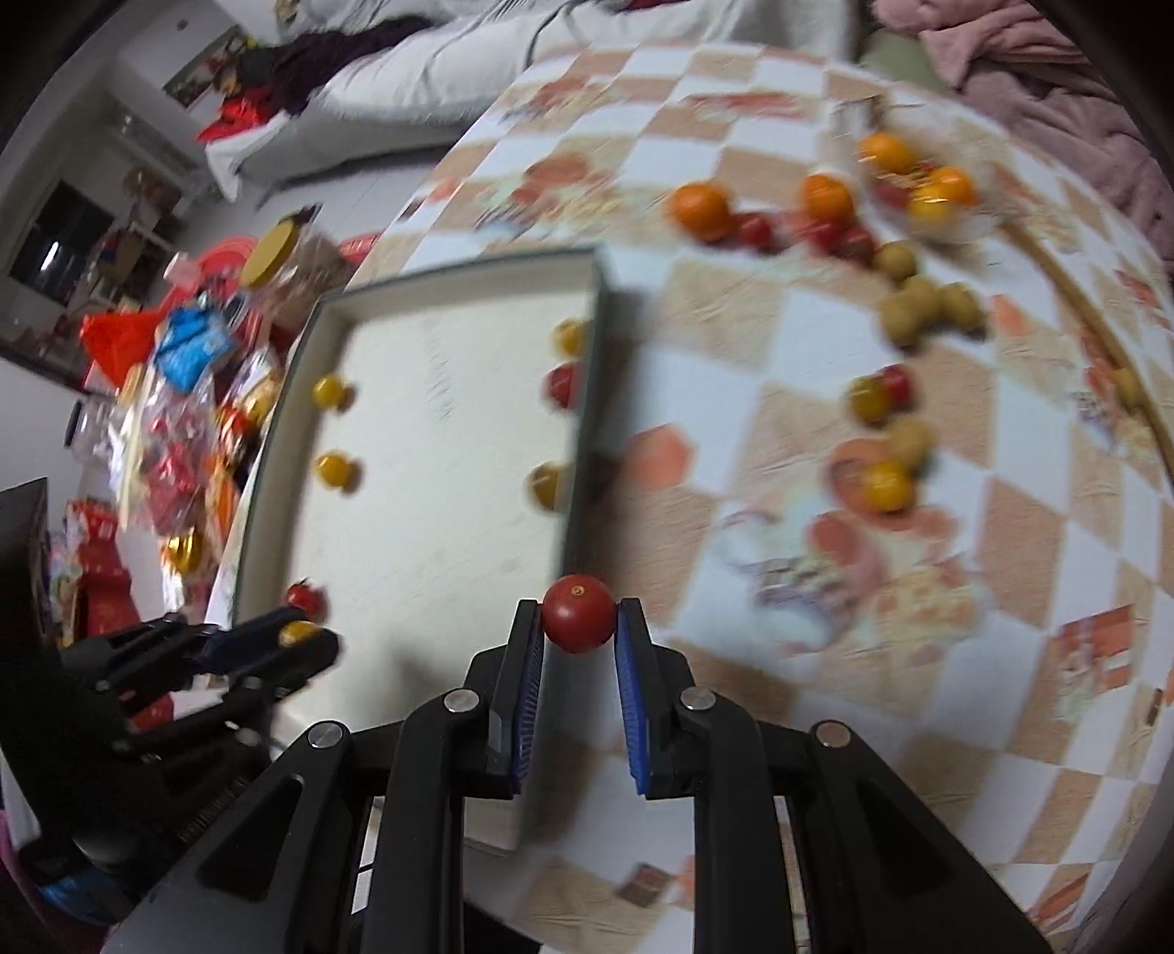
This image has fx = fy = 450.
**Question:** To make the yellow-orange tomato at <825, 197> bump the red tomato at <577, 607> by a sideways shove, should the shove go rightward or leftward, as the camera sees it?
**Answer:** leftward

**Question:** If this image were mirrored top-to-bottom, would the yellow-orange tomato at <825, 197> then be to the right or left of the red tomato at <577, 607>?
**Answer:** right

